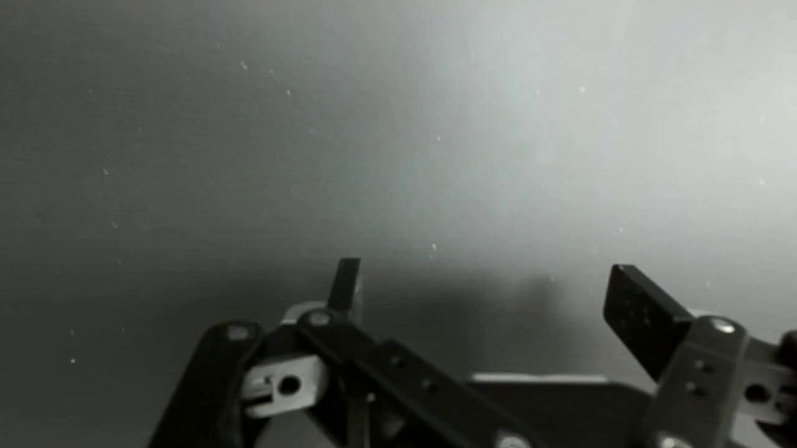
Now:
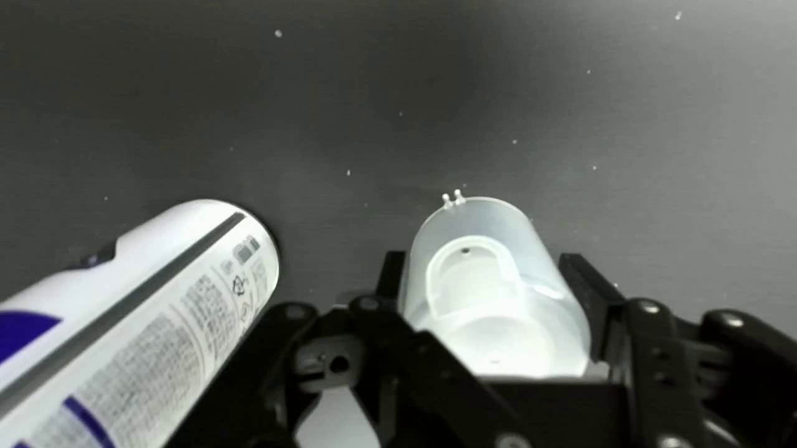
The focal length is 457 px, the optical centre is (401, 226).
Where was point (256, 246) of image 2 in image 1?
out of view
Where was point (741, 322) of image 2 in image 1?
on the gripper
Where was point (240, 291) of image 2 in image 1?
out of view
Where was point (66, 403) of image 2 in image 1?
out of view
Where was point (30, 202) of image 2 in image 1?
out of view
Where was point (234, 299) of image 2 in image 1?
out of view
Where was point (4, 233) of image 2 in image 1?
out of view
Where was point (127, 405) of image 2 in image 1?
out of view
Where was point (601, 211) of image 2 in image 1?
out of view
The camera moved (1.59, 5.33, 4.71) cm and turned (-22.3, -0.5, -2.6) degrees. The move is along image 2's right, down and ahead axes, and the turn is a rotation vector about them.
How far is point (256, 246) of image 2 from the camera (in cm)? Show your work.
Same point in image 1: out of view, so can't triangulate
Depth ≈ 19.3 cm
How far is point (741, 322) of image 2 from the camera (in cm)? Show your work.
Same point in image 1: it moves with the camera, so can't triangulate
Depth ≈ 11.3 cm
